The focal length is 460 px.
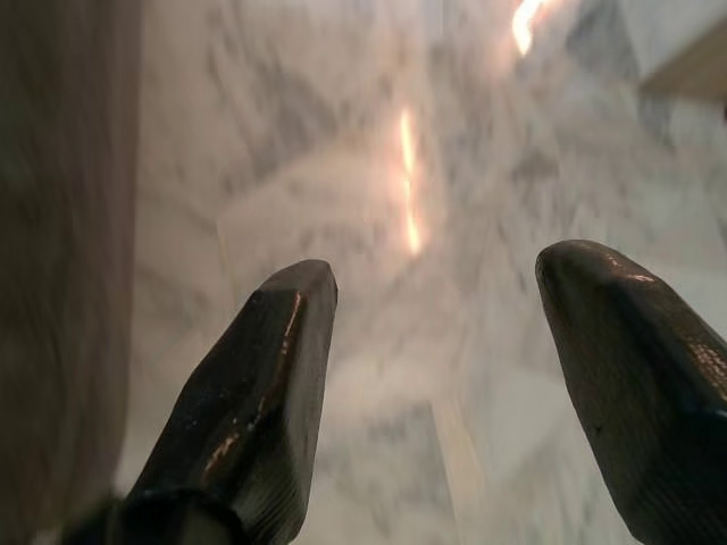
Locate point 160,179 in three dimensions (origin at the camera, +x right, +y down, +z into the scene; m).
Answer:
(-0.360, -0.151, 0.808)

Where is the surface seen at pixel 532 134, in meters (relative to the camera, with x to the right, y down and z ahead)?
(0.308, -0.242, 0.846)

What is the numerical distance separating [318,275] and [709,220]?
1.228 metres

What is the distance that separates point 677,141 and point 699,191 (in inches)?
5.01

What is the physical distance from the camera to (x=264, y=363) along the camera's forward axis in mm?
62

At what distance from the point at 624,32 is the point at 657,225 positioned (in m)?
0.469

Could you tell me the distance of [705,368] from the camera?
58mm

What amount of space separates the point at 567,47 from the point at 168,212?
0.851 meters

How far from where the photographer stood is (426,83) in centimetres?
81.5

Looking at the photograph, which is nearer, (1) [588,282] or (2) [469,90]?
(1) [588,282]

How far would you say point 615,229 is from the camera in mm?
866

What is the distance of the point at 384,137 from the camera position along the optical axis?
0.792 meters

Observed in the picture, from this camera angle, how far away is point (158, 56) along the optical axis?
0.834 meters

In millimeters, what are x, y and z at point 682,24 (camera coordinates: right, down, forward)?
(761, -579, 1106)

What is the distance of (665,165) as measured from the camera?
102.4cm

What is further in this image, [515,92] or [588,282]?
[515,92]

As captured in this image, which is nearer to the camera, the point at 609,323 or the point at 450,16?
the point at 609,323

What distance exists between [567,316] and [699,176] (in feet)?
4.083

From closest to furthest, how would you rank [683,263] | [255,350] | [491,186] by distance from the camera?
[255,350] → [491,186] → [683,263]

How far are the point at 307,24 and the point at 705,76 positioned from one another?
1025 mm

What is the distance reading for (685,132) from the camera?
1.101m

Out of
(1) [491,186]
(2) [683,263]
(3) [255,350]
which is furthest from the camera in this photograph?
(2) [683,263]

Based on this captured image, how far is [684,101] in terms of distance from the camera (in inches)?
44.72
